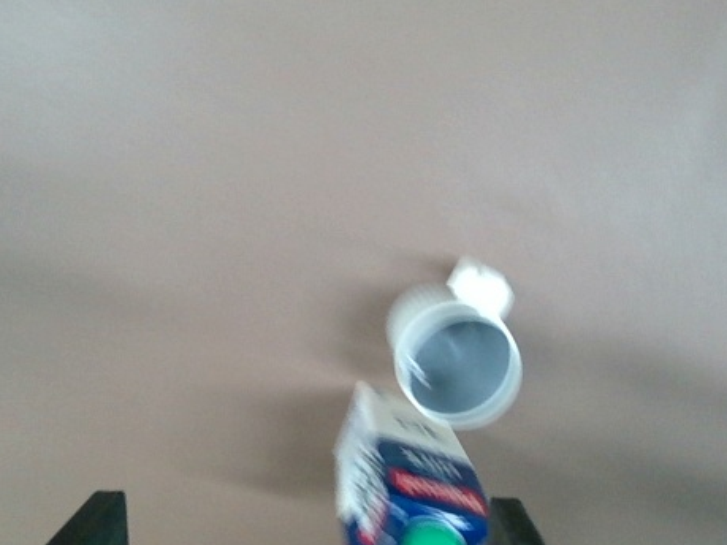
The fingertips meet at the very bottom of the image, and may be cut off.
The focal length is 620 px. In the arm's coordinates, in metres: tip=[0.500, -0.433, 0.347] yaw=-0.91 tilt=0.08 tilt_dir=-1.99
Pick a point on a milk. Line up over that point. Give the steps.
Milk: at (414, 537)
Going straight down, the gripper lands at: (318, 306)
Offset right in the image ≈ 0.049 m
Offset up in the image ≈ -0.086 m
Image right, in the arm's axes = (cos(yaw), sin(yaw)) = (cos(-0.91), sin(-0.91)) = (0.614, -0.790)
Image up, in the arm's axes = (-sin(yaw), cos(yaw)) = (0.790, 0.614)
Move = offset right * image right + offset up * image up = 0.049 * (0.614, -0.790) + (-0.086) * (0.790, 0.614) = (-0.038, -0.092) m
Goal = tip + move = (0.500, -0.433) + (-0.038, -0.092) = (0.462, -0.525) m
Distance to move = sqrt((-0.038)^2 + (-0.092)^2) = 0.100 m
Lined up before moving (within 0.02 m)? 0.100 >= 0.02, so no
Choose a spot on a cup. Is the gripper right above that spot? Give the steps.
Cup: at (455, 362)
Going straight down, the gripper lands at: (318, 306)
Offset right in the image ≈ 0.112 m
Offset up in the image ≈ -0.049 m
Image right, in the arm's axes = (cos(yaw), sin(yaw)) = (cos(-0.91), sin(-0.91)) = (0.614, -0.790)
Image up, in the arm's axes = (-sin(yaw), cos(yaw)) = (0.790, 0.614)
Move = offset right * image right + offset up * image up = 0.112 * (0.614, -0.790) + (-0.049) * (0.790, 0.614) = (0.030, -0.119) m
Goal = tip + move = (0.500, -0.433) + (0.030, -0.119) = (0.530, -0.552) m
Distance to move = sqrt(0.030^2 + (-0.119)^2) = 0.123 m
Lined up (within 0.02 m)? 0.123 >= 0.02, so no
